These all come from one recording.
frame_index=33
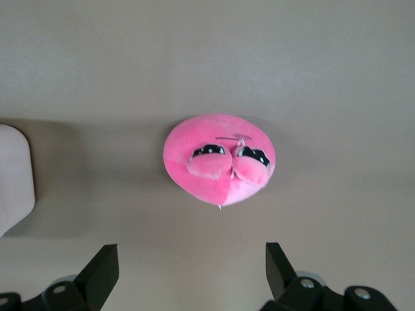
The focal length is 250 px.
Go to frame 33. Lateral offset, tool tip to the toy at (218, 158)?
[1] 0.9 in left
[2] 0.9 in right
[2] 0.9 in right
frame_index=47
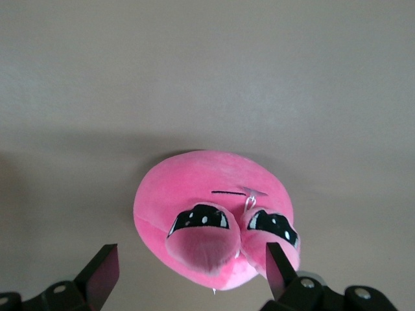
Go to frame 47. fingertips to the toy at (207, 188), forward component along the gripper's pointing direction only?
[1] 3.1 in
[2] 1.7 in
[1] 3.1 in
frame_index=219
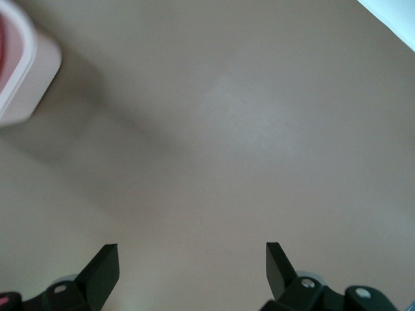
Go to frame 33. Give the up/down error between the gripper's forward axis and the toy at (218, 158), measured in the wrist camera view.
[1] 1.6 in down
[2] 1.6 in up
[2] 1.6 in up
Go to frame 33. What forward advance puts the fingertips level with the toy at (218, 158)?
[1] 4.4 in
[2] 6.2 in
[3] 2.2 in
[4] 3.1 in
[2] 6.2 in
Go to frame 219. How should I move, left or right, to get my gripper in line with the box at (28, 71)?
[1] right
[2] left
[2] left
